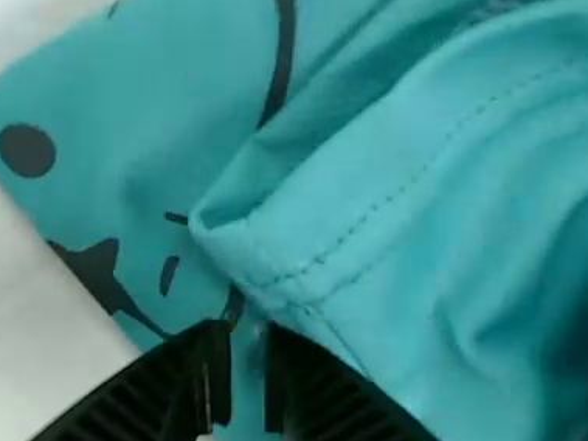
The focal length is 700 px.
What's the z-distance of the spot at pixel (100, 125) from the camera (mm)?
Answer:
Close to 133 millimetres.
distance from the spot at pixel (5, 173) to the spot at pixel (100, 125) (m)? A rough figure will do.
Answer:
Straight line: 0.02 metres.
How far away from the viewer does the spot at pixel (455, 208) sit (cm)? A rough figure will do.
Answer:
It's 15 centimetres away.
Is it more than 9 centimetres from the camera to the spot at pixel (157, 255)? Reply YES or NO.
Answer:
YES
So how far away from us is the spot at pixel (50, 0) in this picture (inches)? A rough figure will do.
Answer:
The spot at pixel (50, 0) sits about 5 inches away.
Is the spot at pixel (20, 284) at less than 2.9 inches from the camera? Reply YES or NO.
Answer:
NO
